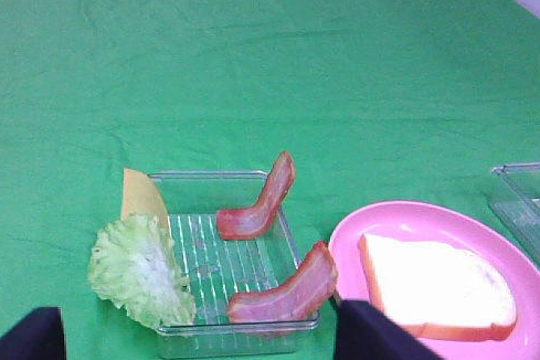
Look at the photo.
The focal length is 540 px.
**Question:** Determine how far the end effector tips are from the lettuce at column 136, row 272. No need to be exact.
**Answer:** approximately 33 centimeters

